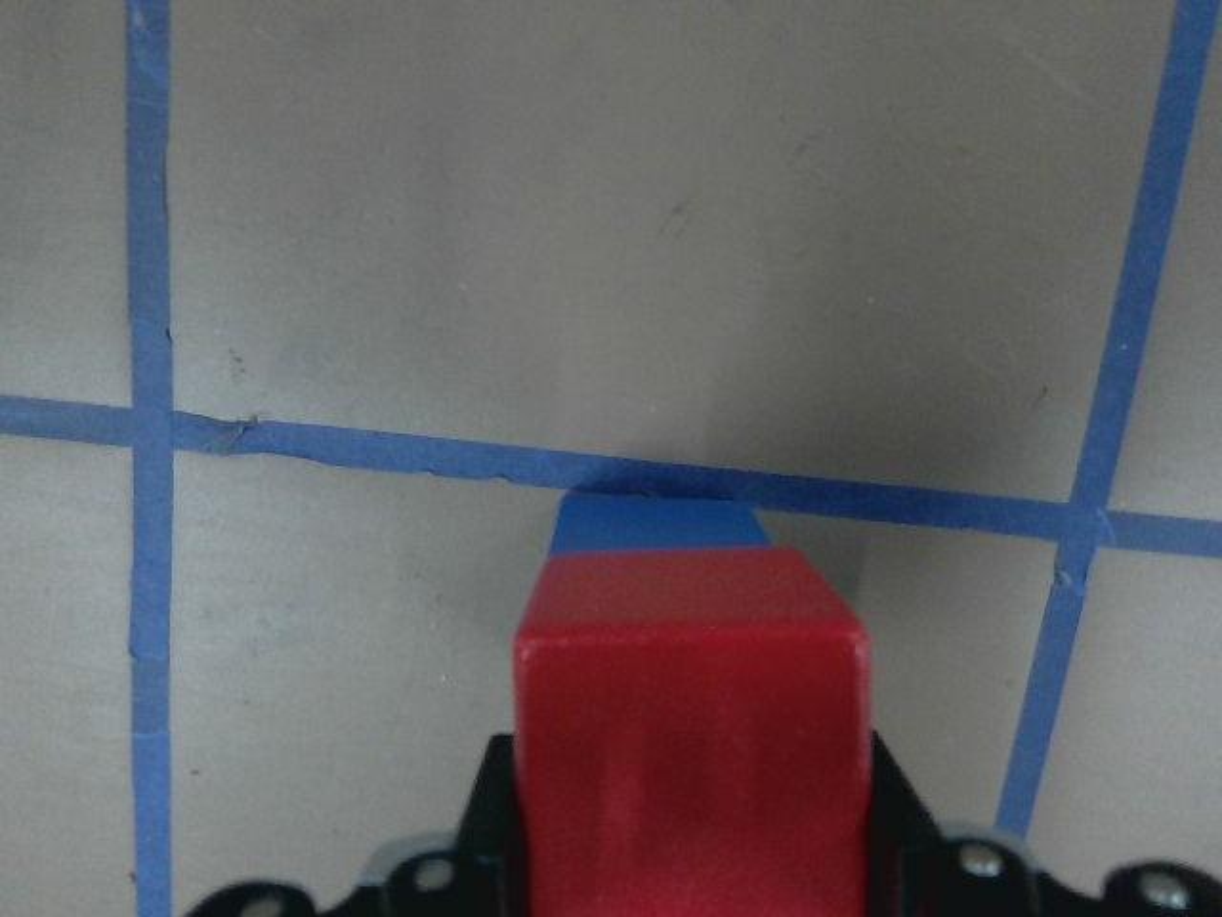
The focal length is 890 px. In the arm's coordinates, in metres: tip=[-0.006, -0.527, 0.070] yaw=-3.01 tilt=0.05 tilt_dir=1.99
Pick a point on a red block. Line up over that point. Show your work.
Red block: pixel (688, 725)
Where the gripper would land: (680, 778)
Gap right in the picture: about 0.000 m
Gap up in the picture: about 0.022 m
Picture right, in the arm's axes = (cos(yaw), sin(yaw)) = (cos(-3.01), sin(-3.01)) = (-0.991, -0.131)
Picture up, in the arm's axes = (-sin(yaw), cos(yaw)) = (0.131, -0.991)
Move = gap right * picture right + gap up * picture up = 0.000 * (-0.991, -0.131) + 0.022 * (0.131, -0.991) = (0.003, -0.022) m
Goal = tip + move = (-0.006, -0.527) + (0.003, -0.022) = (-0.003, -0.549) m
Length of the move = sqrt(0.003^2 + (-0.022)^2) = 0.022 m
Lined up before the move (within 0.02 m)? 0.022 >= 0.02, so no
